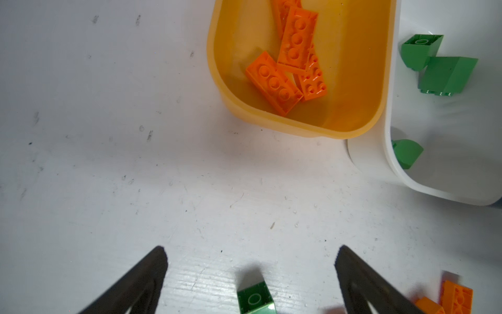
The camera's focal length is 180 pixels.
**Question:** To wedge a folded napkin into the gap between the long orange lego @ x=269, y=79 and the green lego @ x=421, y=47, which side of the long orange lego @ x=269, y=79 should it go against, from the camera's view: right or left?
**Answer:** right

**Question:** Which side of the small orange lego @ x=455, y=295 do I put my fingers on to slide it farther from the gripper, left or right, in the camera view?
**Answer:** left

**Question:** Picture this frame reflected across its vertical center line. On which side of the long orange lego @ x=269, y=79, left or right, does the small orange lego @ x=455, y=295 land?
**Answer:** left

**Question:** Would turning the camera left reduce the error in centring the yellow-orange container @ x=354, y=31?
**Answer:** no

